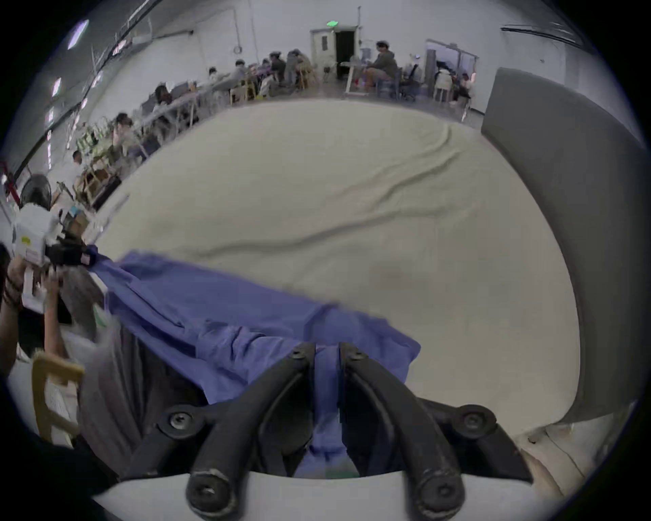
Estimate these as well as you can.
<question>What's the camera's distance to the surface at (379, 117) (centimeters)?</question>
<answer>70.8 cm</answer>
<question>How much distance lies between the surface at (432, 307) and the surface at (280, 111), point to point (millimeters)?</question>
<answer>1105 mm</answer>
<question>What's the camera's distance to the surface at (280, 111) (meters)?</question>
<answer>0.812 m</answer>
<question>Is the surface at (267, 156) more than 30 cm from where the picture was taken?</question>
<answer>yep</answer>
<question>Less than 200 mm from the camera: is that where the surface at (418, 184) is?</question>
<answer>nope</answer>
